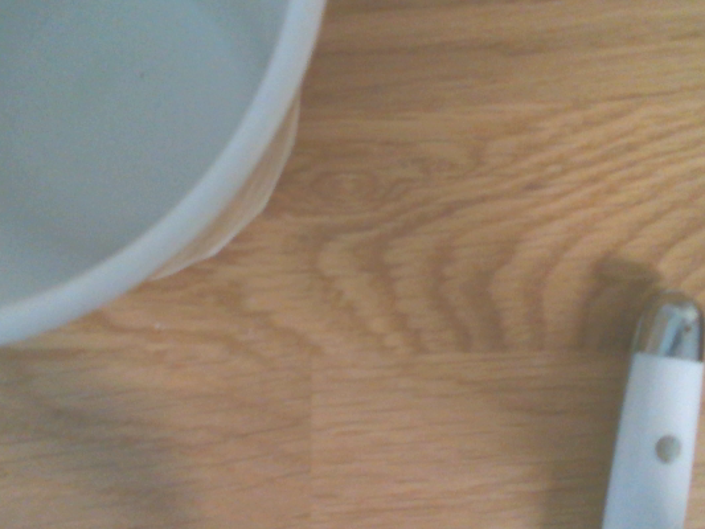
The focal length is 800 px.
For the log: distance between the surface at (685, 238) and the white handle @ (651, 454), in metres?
~0.045 metres
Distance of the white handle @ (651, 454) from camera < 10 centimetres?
No
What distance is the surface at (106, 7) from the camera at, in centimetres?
~16.1 centimetres
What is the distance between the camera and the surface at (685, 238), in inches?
~6.7 inches
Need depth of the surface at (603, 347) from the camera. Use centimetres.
~16.9 centimetres
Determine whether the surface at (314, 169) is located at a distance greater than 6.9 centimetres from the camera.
Yes
